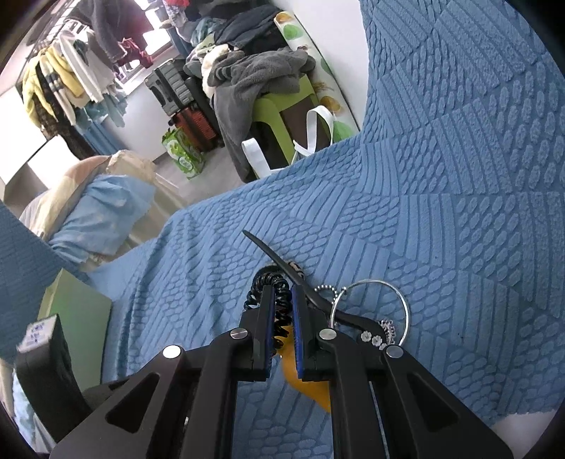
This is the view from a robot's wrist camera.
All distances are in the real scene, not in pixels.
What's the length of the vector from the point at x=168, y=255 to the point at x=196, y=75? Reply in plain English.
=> The point at x=168, y=255 and the point at x=196, y=75 sit about 138 cm from each other.
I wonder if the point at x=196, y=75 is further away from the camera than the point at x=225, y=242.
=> Yes
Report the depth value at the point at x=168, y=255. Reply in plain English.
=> The point at x=168, y=255 lies at roughly 28 cm from the camera.
